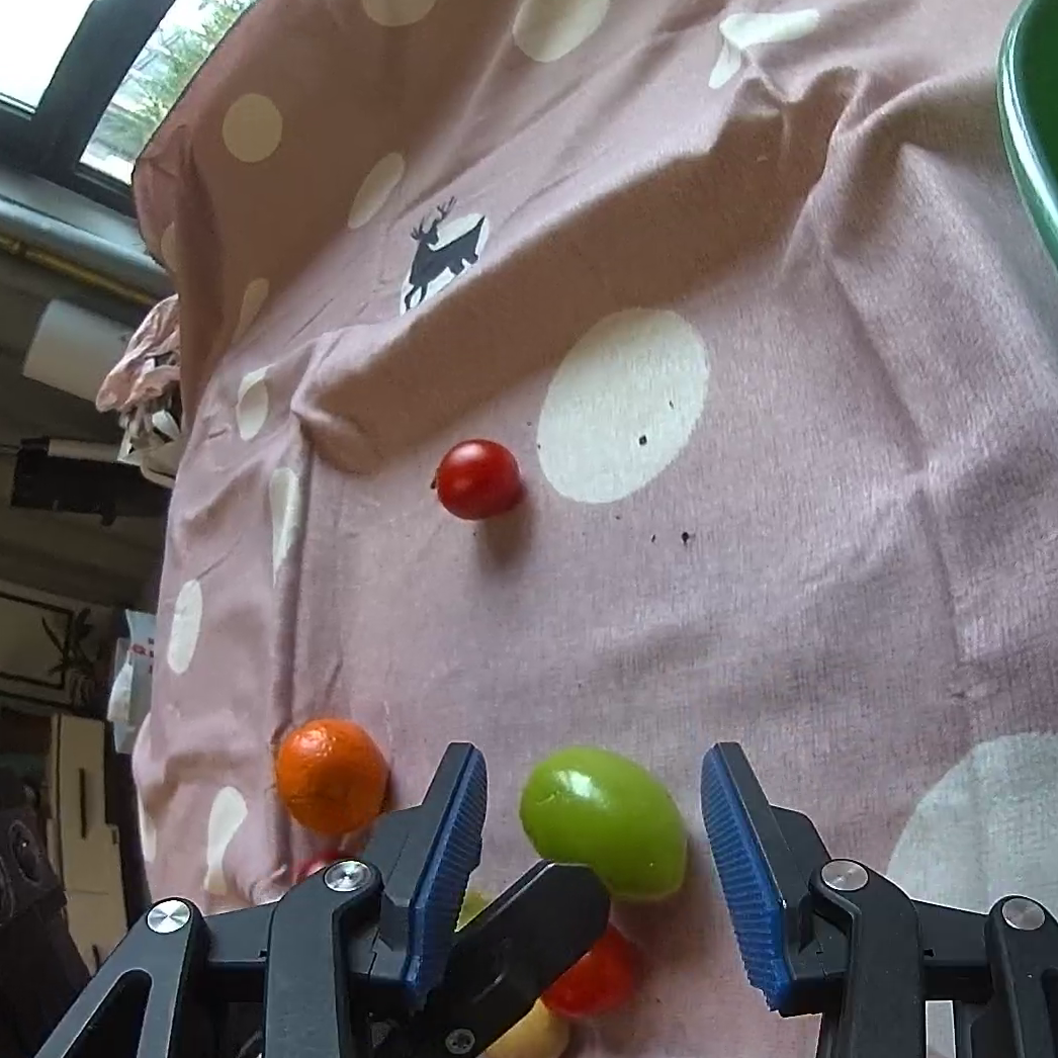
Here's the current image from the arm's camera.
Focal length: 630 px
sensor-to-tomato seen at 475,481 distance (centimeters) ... 20
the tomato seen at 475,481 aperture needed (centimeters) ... 3
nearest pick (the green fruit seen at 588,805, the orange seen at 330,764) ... green fruit
